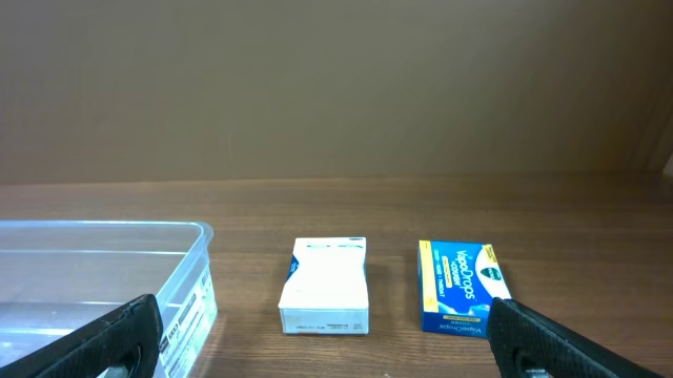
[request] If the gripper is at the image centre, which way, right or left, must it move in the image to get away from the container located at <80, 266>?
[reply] right
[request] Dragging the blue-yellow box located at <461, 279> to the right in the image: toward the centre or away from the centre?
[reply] away from the centre
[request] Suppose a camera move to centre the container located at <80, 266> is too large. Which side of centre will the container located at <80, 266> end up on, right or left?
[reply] right
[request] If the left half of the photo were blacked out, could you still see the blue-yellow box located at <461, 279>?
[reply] yes
